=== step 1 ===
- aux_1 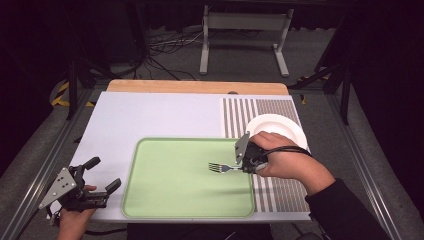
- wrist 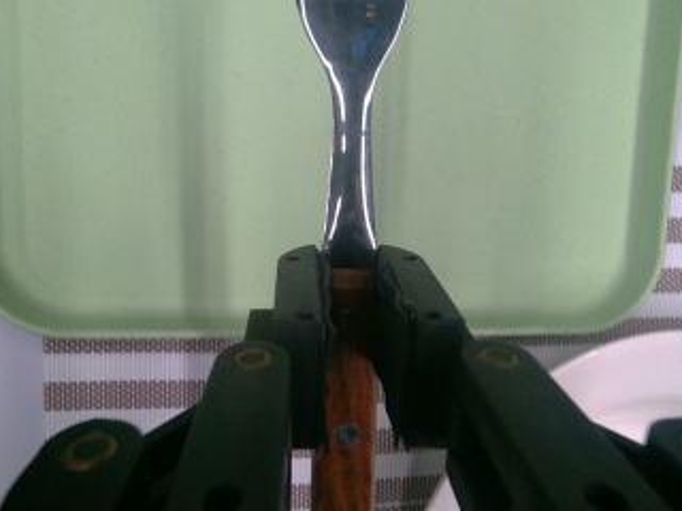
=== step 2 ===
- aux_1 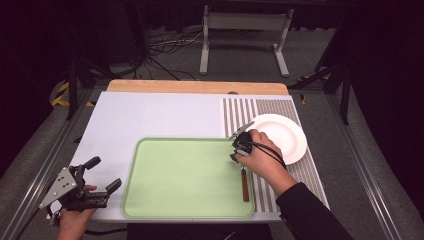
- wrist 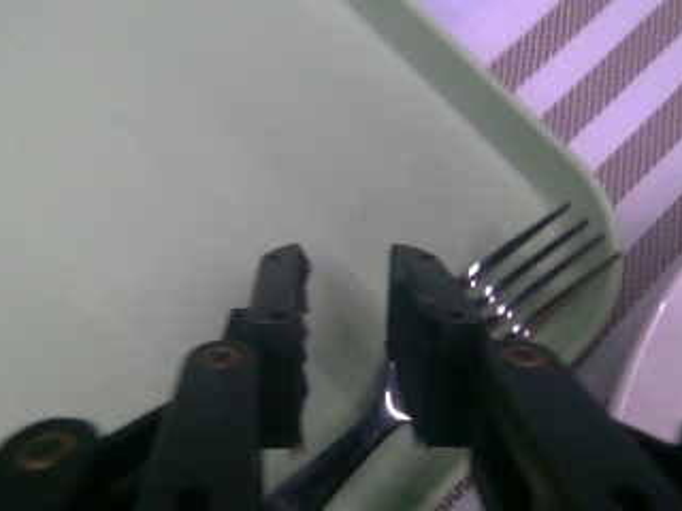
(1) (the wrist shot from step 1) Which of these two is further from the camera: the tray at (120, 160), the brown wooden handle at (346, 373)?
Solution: the tray
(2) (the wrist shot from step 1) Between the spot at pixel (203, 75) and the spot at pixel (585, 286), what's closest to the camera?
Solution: the spot at pixel (203, 75)
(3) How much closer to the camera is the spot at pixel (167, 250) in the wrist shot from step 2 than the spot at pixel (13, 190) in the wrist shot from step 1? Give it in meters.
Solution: 0.032 m
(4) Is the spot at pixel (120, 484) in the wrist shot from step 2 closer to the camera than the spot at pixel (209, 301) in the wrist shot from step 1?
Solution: yes
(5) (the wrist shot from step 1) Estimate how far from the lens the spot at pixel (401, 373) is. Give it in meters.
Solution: ~0.075 m
